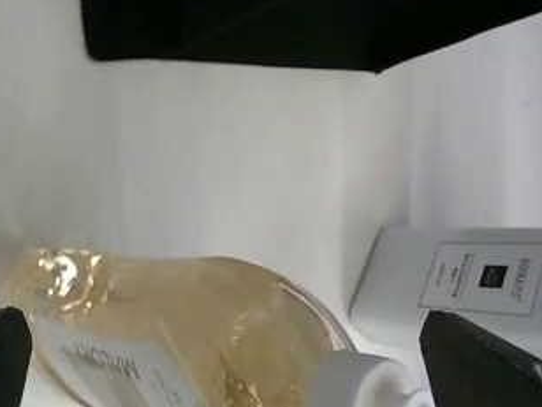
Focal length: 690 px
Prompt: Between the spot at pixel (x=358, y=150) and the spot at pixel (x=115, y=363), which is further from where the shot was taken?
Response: The spot at pixel (x=358, y=150)

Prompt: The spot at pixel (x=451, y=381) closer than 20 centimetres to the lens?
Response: Yes

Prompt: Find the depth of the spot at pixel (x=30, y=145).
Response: 30.2 centimetres

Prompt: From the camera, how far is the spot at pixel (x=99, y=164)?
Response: 32.6 centimetres

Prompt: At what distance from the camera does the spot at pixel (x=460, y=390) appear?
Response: 12.8 centimetres

